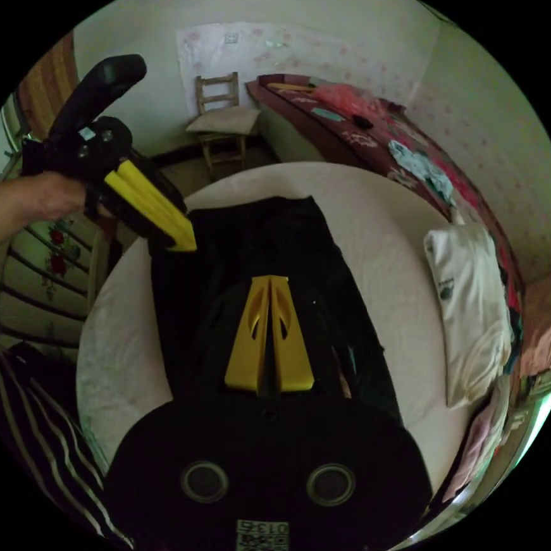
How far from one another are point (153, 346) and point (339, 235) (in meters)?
0.359

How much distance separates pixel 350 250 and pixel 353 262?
26 mm

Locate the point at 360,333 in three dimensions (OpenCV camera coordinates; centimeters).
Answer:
(12.7, 8.5, 23.9)

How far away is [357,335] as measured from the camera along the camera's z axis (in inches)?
9.37

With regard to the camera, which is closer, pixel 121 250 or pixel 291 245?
pixel 291 245

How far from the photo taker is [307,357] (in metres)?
0.068

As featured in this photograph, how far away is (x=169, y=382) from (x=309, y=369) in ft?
0.730

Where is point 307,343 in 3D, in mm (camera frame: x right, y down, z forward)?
(14, 29, 74)

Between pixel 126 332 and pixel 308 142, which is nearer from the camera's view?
pixel 126 332

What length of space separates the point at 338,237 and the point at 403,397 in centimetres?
31.0

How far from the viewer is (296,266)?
26.2cm

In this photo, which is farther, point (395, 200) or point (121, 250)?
point (121, 250)

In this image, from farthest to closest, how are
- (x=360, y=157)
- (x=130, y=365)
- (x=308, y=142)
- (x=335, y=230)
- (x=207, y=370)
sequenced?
(x=308, y=142) > (x=360, y=157) > (x=335, y=230) > (x=130, y=365) > (x=207, y=370)

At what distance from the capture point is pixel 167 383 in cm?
18.8

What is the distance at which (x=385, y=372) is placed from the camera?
223 millimetres

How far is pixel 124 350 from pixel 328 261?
0.345 m

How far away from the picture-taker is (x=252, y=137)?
1604mm

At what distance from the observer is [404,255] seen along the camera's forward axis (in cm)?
32.2

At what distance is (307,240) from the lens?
11.03 inches

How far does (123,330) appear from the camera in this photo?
0.206 metres

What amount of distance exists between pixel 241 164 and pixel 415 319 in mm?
1711

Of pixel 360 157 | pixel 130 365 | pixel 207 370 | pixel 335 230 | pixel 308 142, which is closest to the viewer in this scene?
pixel 207 370

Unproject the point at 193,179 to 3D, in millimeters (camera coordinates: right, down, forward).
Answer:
(-806, -961, 1512)
